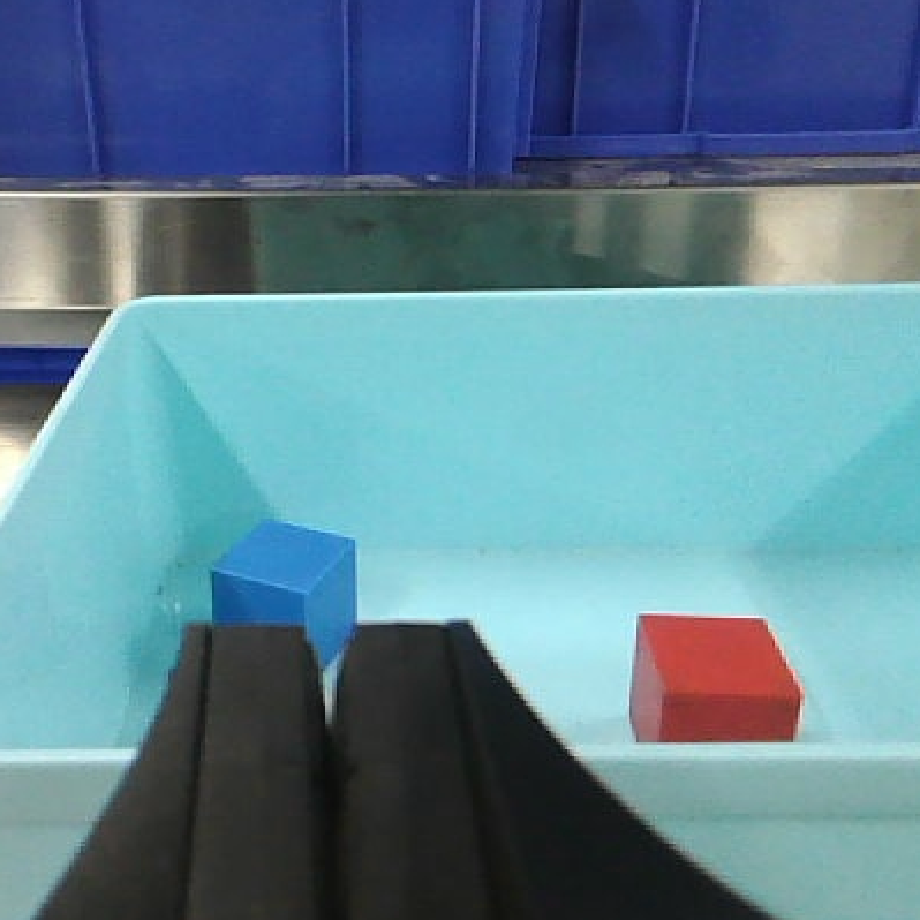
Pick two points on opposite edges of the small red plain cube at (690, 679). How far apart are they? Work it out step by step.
Real span ≈ 4.3 cm
Opposite edges: (632, 679), (798, 679)
Span in pixels = 798 − 632 = 166 px
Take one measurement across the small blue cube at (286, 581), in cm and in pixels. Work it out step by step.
Real span ≈ 4.6 cm
Opposite edges: (226, 555), (357, 613)
Span in pixels = √((357 − 226)² + (613 − 555)²) = 143 px
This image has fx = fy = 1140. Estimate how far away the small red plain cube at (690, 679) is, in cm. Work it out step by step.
Depth = focal length × real span / span in pixels = 1140 × 4.3 / 166 = 29.5 cm
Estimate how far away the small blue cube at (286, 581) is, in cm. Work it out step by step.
Depth = focal length × real span / span in pixels = 1140 × 4.6 / 143 = 36.7 cm
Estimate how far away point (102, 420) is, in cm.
35.0
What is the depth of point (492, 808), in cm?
8.2
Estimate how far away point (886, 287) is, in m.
0.387
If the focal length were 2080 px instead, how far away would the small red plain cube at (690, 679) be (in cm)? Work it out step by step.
Depth = focal length × real span / span in pixels = 2080 × 4.3 / 166 = 53.9 cm
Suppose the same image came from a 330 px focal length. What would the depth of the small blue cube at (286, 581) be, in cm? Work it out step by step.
Depth = focal length × real span / span in pixels = 330 × 4.6 / 143 = 10.6 cm
